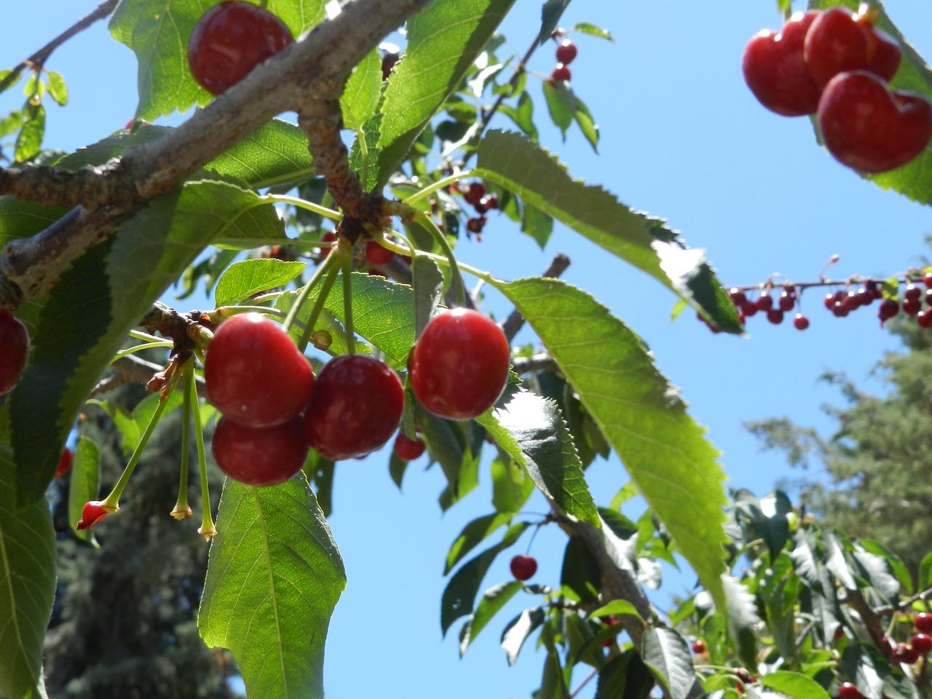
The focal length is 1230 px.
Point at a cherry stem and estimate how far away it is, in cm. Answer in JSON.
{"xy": [202, 453], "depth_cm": 25.5}
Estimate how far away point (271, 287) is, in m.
0.283
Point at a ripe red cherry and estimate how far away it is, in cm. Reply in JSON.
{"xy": [256, 372], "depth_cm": 20.3}
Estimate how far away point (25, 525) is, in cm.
25.0
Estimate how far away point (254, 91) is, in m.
0.193
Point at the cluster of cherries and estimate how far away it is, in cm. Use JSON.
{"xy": [338, 392], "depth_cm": 21.1}
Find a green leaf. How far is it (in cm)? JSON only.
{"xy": [634, 416], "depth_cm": 20.7}
